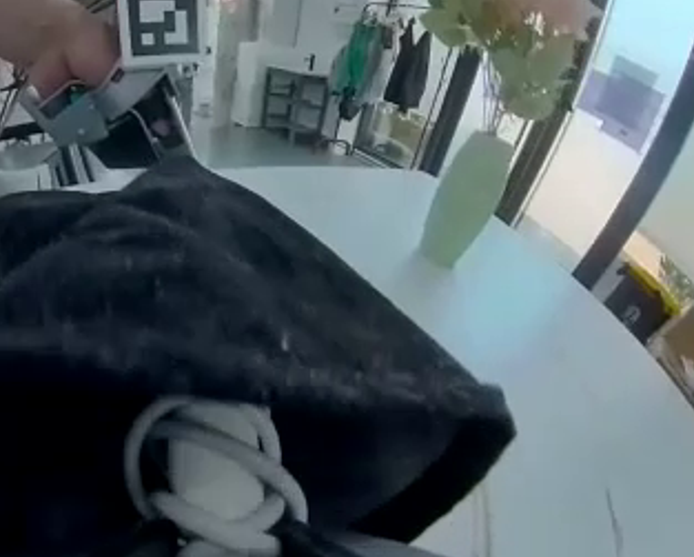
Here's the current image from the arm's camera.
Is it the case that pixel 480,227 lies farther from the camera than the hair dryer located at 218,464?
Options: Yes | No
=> Yes
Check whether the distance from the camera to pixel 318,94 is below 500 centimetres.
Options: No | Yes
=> Yes
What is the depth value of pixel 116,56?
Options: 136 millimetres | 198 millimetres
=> 198 millimetres
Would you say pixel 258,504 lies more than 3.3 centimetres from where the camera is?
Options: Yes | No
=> Yes
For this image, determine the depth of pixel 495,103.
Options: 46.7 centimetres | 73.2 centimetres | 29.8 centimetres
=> 29.8 centimetres
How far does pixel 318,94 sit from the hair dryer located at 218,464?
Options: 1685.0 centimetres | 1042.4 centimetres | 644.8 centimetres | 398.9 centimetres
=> 398.9 centimetres
